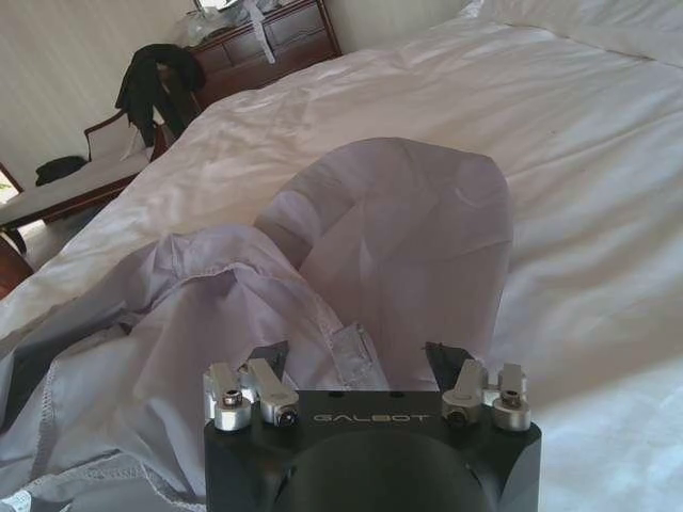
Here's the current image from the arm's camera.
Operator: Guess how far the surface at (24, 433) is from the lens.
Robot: 289 mm from the camera.
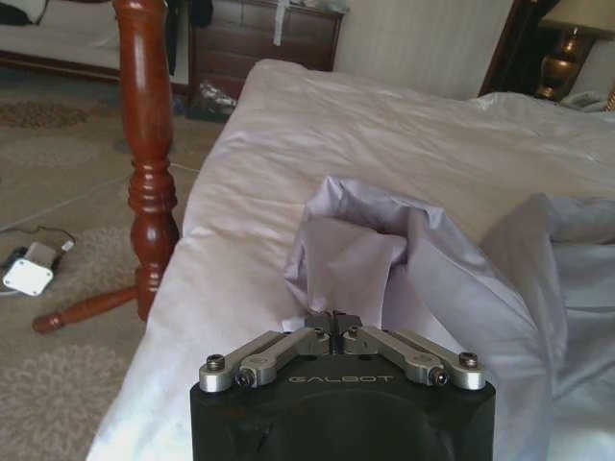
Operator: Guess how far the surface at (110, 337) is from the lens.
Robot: 1039 mm from the camera.
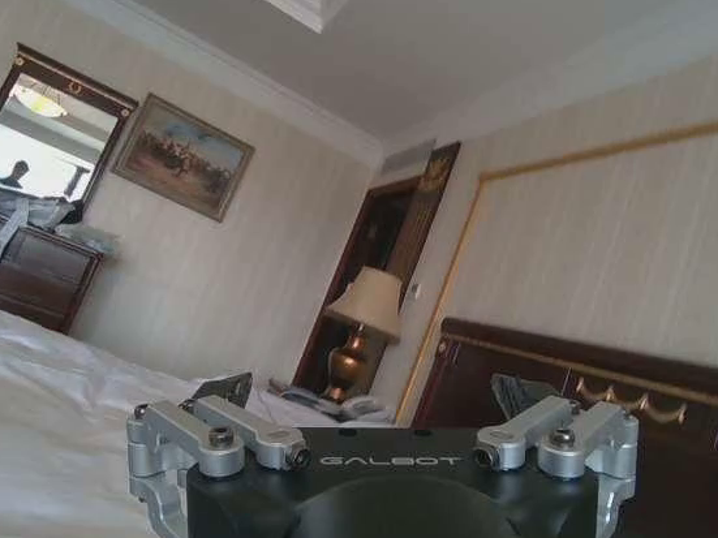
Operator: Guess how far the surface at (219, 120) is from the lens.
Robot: 3703 mm from the camera.
